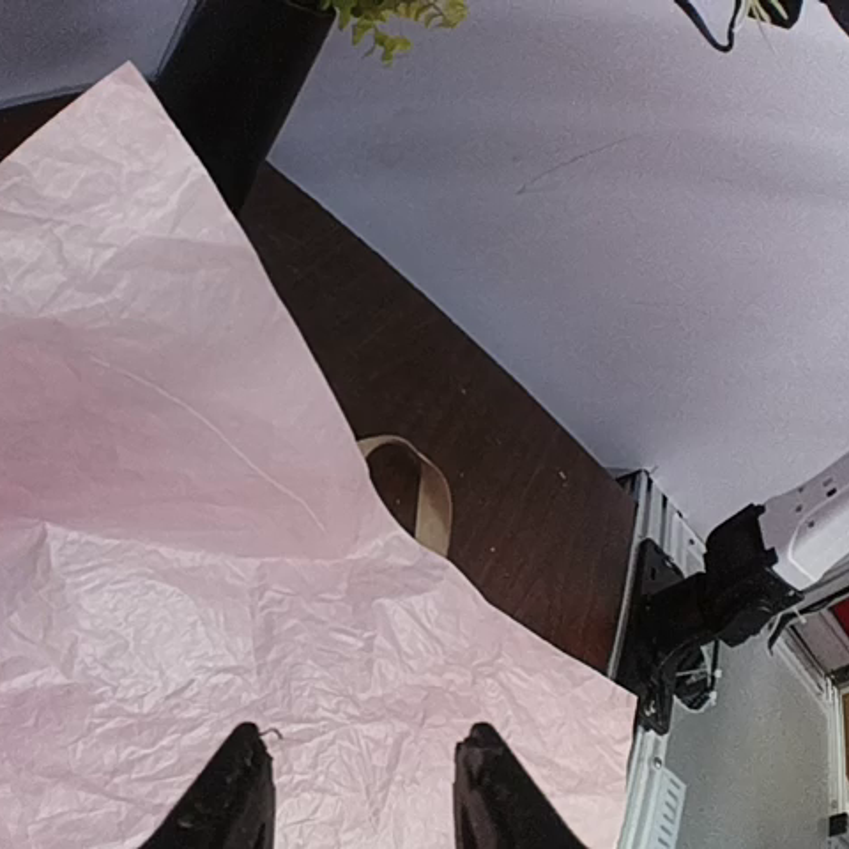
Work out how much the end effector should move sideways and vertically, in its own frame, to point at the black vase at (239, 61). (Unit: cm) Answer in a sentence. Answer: The alignment correction needed for the black vase at (239, 61) in the gripper frame is 6.8 cm left and 16.3 cm up.
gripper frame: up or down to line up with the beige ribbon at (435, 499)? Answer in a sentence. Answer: To aim directly at the beige ribbon at (435, 499), the end effector must shift, in its own frame, down.
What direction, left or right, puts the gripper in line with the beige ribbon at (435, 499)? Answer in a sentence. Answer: From the hand's current position, the beige ribbon at (435, 499) is to the right.
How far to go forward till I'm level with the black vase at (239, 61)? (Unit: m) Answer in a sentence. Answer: In the gripper's forward direction, the gap from the tips to the black vase at (239, 61) measures 0.273 m.
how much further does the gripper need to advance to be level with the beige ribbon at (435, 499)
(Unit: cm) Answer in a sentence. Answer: The forward offset of the beige ribbon at (435, 499) from the gripper's fingertips along the approach axis is 29.9 cm.
